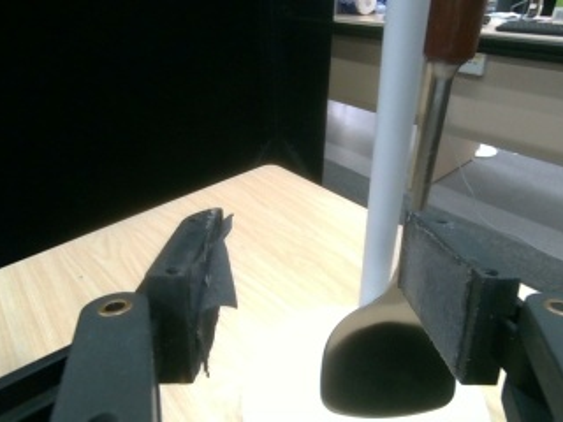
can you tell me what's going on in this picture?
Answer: a black robot gripper is reaching over a light wooden table toward a spatula with a brown handle and a metal head, next to a white pole.
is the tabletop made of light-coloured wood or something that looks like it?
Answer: yes, it looks like light wood
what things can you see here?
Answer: there's a metal spatula, a white pole, a wood-look table, two black gripper fingers and a desk in the background.
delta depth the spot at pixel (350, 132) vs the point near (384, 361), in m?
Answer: 2.38 metres
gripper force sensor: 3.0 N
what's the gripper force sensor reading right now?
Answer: the gripper force sensor reads 3.0 N.
